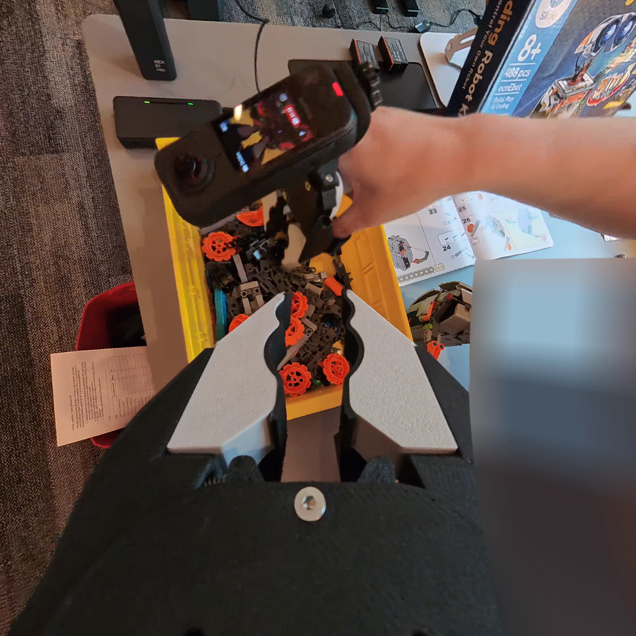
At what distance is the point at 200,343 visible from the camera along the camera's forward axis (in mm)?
252

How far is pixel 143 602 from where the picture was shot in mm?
40

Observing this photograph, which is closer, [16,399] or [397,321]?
[397,321]

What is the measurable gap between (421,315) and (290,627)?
32.9cm

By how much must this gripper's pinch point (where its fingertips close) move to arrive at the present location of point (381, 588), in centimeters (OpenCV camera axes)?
(1.0, 5.5, -11.2)

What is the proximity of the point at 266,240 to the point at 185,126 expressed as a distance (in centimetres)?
18.2

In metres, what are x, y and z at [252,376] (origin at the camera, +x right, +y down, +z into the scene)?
(-0.020, 0.018, 0.083)

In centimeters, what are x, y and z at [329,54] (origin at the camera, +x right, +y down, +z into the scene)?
(2.0, -44.1, 44.6)

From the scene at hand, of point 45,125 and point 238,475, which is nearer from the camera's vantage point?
point 238,475

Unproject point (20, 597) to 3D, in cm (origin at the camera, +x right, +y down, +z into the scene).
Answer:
(-85.0, 79.7, 76.2)

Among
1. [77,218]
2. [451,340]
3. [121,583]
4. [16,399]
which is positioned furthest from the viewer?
[77,218]

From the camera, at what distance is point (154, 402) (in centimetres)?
7.5

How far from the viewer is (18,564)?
77.2 cm

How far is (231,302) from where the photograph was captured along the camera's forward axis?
0.328 metres

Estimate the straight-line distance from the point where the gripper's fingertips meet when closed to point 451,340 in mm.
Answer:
247

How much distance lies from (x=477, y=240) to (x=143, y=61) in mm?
536

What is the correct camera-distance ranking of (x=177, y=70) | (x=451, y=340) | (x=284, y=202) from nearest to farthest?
(x=284, y=202)
(x=451, y=340)
(x=177, y=70)

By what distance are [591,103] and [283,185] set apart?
0.559 m

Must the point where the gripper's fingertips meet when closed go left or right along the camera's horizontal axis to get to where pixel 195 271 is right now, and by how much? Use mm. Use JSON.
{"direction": "left", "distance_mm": 132}

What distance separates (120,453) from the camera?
0.062 m

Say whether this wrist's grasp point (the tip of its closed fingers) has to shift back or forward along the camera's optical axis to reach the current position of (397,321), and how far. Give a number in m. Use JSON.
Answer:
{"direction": "forward", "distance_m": 0.138}

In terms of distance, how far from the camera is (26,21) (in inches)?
40.74

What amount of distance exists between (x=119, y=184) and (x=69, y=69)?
1.288 metres

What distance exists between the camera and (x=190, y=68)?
0.384m

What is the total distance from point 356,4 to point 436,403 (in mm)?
2200

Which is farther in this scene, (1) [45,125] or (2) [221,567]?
(1) [45,125]

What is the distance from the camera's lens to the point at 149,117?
0.336m
